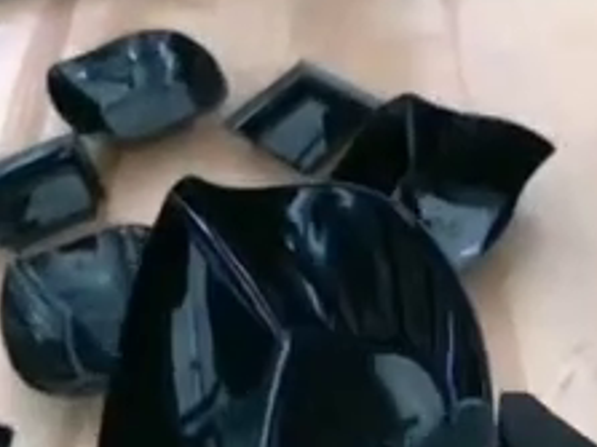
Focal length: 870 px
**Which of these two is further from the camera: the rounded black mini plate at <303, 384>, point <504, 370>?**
The more distant is point <504, 370>.

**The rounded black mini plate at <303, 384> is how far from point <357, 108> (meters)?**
About 0.33 meters.

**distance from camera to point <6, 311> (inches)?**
I'd say 15 inches.

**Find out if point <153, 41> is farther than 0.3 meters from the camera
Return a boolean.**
true

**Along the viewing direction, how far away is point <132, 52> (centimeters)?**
I'd say 51 centimeters.

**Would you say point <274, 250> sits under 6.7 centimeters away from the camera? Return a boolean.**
false

